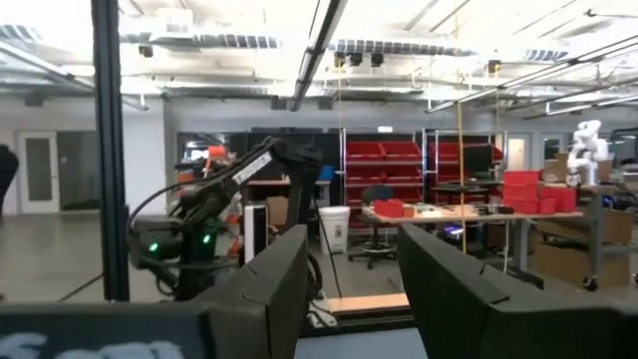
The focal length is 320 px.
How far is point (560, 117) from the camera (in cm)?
482.4
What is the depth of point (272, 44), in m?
3.685
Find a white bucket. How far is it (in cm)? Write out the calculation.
Location: (335, 214)
Opposite edges: (334, 206), (334, 251)
Size in pixels = 251 - 206 = 45 px
True size ~ 57.6 cm
Depth = focal length * true size / size in pixels = 320 * 57.6 / 45 = 409.6 cm
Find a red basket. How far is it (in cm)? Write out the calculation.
Location: (362, 151)
Opposite edges: (346, 151), (382, 151)
Size in pixels = 382 - 346 = 36 px
True size ~ 51.4 cm
Depth = focal length * true size / size in pixels = 320 * 51.4 / 36 = 456.9 cm
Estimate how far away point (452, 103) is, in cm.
498.0
